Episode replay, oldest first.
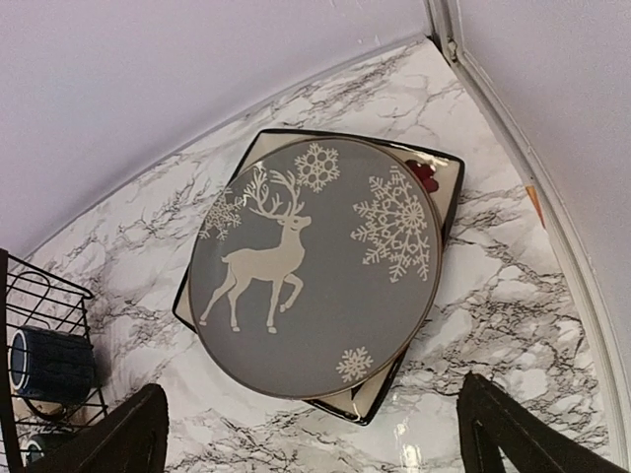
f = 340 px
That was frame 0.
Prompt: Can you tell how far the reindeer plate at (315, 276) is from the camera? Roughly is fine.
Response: approximately 26 centimetres

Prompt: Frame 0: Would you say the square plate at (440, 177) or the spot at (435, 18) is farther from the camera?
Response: the spot at (435, 18)

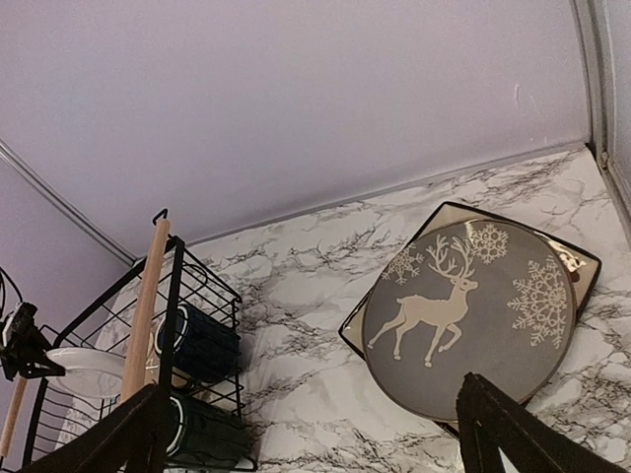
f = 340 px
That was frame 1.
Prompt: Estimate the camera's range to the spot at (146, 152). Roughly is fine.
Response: approximately 59 centimetres

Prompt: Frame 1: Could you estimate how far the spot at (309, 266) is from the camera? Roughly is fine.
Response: approximately 50 centimetres

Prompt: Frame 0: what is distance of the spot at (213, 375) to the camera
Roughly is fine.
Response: approximately 29 centimetres

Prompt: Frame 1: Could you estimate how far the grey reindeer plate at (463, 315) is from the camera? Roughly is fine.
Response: approximately 30 centimetres

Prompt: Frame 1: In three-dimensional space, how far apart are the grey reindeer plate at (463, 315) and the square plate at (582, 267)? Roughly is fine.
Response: approximately 13 centimetres

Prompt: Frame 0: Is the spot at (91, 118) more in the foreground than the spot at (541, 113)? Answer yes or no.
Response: no

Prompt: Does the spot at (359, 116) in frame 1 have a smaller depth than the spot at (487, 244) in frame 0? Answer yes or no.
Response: no

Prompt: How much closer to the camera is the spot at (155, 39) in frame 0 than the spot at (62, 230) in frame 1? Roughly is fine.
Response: 53 centimetres

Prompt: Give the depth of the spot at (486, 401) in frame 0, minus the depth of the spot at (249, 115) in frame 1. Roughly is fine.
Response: -40 centimetres

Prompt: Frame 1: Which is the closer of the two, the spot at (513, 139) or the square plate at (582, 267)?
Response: the square plate at (582, 267)

